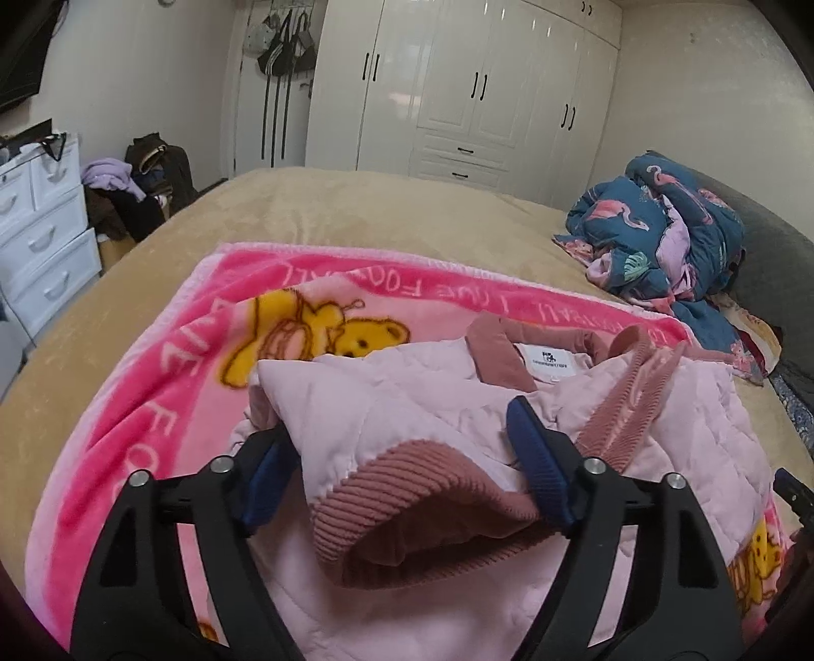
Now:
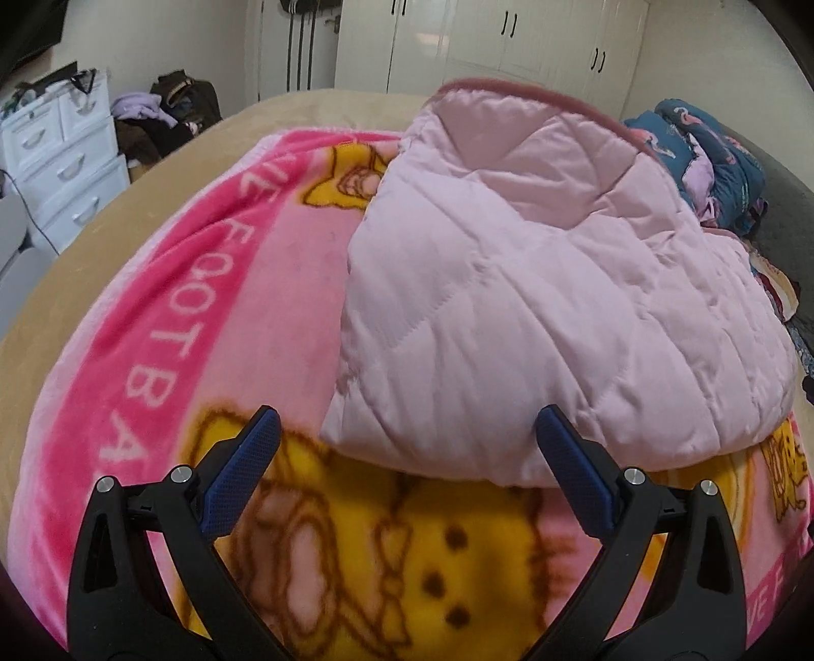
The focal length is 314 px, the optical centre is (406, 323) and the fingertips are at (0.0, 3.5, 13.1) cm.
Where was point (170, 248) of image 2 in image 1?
[103, 436]
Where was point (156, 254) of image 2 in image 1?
[93, 439]
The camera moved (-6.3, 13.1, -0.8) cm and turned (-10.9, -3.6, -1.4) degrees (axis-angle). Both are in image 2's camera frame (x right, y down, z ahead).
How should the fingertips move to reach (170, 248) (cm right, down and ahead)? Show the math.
Same point in image 1: (103, 436)
Lens distortion: too large to triangulate
Depth by eye ≈ 22.0 cm
Right of the camera ≈ -21.5 cm
Down from the camera ≈ -6.8 cm
Offset = (right, down, depth) − fingertips = (-21.5, -6.8, 22.0) − (0.0, 3.5, 13.1) = (-21.5, -10.3, 8.9) cm
Is that point where the fingertips would close? no
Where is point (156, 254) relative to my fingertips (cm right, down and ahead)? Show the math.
Same point in image 1: (93, 439)
Lens distortion: too large to triangulate
Depth by eye ≈ 21.8 cm
Right of the camera ≈ -23.2 cm
Down from the camera ≈ -6.4 cm
Offset = (right, down, depth) − fingertips = (-23.2, -6.4, 21.8) − (0.0, 3.5, 13.1) = (-23.2, -9.9, 8.7) cm
Is that point where the fingertips would close? no
